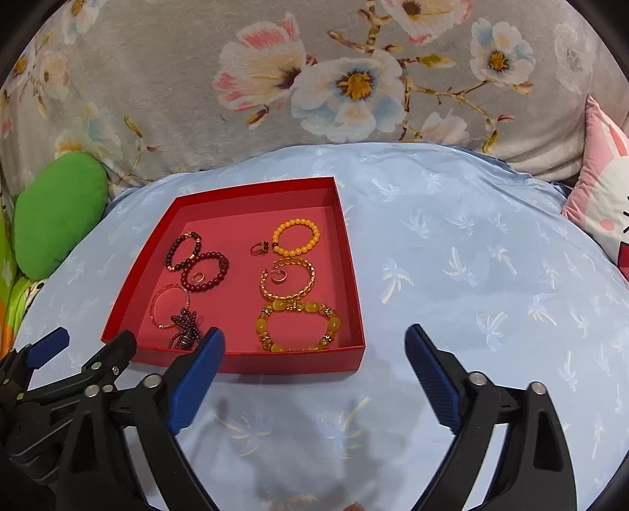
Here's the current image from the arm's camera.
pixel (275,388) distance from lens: 7.0 in
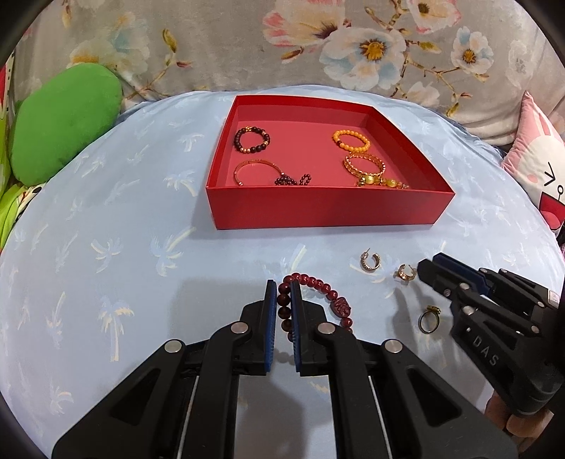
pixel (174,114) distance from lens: 13.0 in
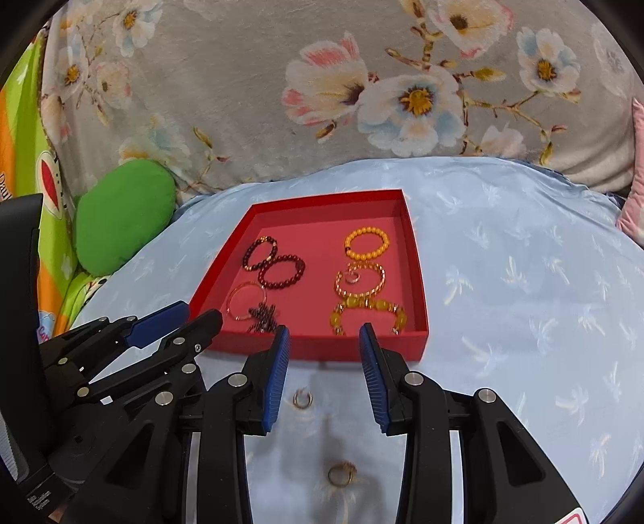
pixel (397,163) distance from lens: 17.2 in
